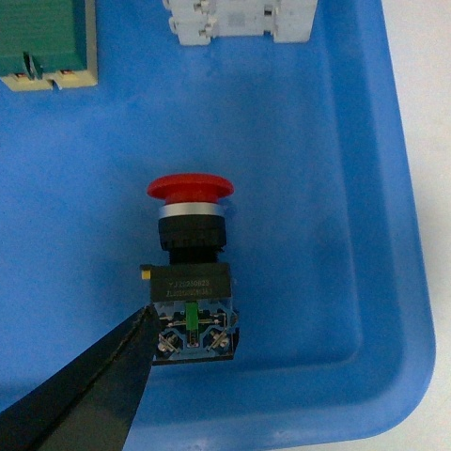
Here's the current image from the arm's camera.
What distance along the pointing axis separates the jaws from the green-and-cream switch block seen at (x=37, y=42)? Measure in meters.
That'd be 0.114 m.
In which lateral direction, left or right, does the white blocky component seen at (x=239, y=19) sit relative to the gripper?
Hmm, left.
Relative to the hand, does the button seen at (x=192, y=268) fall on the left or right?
The button seen at (x=192, y=268)? left.
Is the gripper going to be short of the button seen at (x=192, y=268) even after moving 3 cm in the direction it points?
Yes.
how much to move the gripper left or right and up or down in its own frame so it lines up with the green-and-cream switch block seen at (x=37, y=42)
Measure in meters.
Go 0.116 m left and 0.059 m up.
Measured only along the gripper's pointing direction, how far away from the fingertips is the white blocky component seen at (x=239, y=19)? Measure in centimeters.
15.0 cm more.
